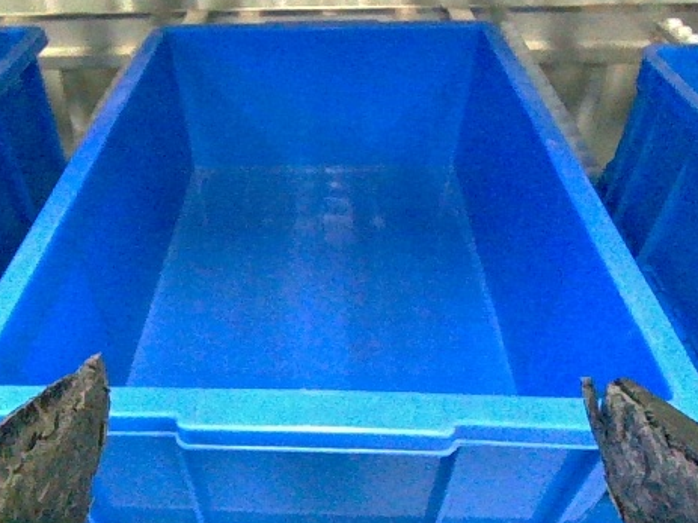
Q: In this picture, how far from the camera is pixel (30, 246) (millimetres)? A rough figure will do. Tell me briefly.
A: About 341 millimeters.
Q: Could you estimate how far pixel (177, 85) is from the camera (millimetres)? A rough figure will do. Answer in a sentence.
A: I'd say 660 millimeters.
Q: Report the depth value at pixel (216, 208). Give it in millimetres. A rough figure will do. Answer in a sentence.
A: It's roughly 672 millimeters from the lens.
